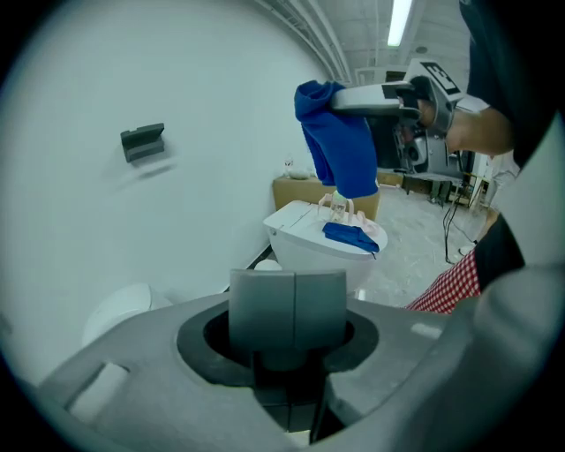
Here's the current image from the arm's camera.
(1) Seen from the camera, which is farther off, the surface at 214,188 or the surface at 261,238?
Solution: the surface at 261,238
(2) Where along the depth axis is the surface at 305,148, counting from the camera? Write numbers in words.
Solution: sixty-one inches
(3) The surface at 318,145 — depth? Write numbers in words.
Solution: six inches
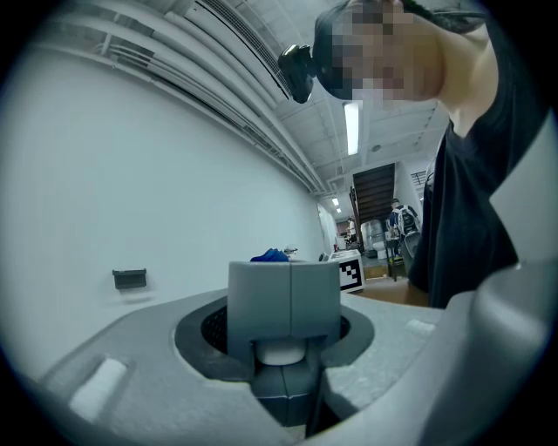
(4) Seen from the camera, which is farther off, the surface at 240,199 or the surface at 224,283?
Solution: the surface at 240,199
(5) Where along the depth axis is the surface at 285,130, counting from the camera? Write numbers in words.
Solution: fifty-nine inches
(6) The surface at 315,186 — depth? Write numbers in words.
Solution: one hundred twenty-nine inches
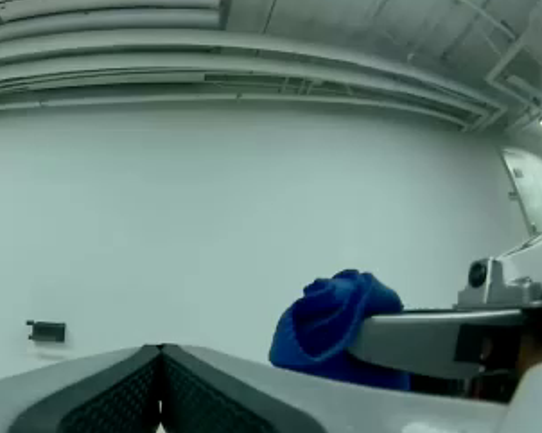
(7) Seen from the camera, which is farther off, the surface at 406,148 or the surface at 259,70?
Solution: the surface at 406,148
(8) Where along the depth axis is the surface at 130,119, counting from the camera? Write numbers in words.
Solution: sixty inches
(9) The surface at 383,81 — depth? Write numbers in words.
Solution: seventy-eight inches
